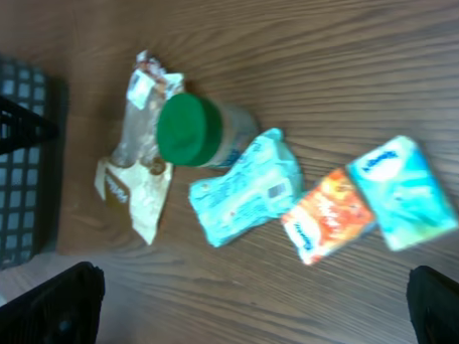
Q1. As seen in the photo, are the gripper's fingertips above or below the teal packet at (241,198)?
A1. Below

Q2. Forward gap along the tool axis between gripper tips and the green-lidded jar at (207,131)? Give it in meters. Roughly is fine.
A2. About 0.19 meters

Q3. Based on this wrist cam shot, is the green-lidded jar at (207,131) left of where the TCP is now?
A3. Yes

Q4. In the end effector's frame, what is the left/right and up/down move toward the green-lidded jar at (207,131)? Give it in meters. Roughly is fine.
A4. 0.05 meters to the left, 0.02 meters down

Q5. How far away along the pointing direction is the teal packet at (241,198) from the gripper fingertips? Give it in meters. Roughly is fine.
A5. About 0.21 meters

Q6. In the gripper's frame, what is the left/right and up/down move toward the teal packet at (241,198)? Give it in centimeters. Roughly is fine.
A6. 2 centimeters to the left, 10 centimeters down

